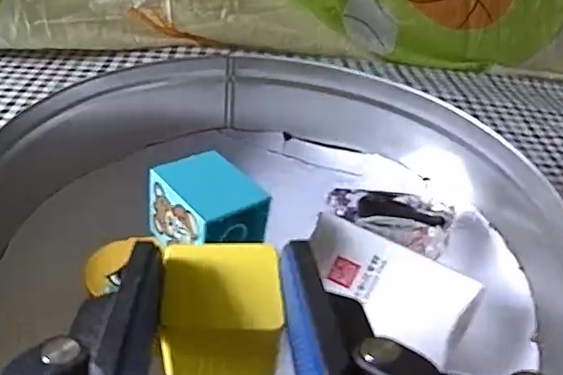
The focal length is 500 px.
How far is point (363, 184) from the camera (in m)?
0.30
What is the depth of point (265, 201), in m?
0.18
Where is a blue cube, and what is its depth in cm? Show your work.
Location: (203, 199)
Endpoints: (150, 199), (268, 195)
Span in the image = sqrt((268 - 150)^2 + (199 - 195)^2) = 118 px
Actual span: about 4.6 cm
Distance = focal length * actual span / span in the image = 500 * 4.6 / 118 = 19.5 cm
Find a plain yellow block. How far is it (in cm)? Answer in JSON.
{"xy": [222, 307], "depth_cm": 11.6}
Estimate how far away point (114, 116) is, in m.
0.29
